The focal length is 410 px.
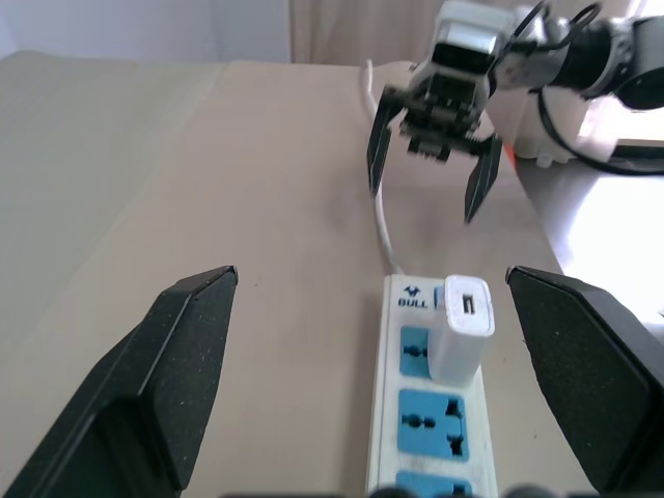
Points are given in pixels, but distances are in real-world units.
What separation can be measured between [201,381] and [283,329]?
20.4 centimetres

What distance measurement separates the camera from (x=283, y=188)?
1.325 feet

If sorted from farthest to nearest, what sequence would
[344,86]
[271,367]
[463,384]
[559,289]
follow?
[344,86] > [271,367] > [463,384] > [559,289]

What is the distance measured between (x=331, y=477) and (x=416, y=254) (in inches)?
7.24

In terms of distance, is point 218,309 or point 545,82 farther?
point 545,82

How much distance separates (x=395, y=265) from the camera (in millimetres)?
327

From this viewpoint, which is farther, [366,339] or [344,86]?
[344,86]

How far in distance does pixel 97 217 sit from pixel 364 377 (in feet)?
0.92

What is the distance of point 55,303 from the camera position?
29.3 centimetres

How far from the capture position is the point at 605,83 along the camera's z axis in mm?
336

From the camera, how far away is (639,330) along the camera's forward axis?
0.219ft

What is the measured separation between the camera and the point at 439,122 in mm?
311

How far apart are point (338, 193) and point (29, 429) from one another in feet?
0.95

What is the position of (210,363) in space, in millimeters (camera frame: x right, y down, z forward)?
(-25, 23, 83)

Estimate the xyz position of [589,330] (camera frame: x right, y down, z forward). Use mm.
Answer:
(45, 14, 71)

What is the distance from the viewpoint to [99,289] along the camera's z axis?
0.991 feet

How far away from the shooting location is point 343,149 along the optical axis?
1.505 ft

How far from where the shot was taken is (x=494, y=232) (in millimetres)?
359

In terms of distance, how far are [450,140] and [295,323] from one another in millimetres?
181

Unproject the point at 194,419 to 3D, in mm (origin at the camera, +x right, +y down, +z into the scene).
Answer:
(-25, 31, 74)

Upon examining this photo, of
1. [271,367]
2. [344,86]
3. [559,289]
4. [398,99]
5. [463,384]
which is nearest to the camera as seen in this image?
[559,289]

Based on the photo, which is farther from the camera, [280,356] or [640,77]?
[640,77]

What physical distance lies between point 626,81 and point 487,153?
141 millimetres
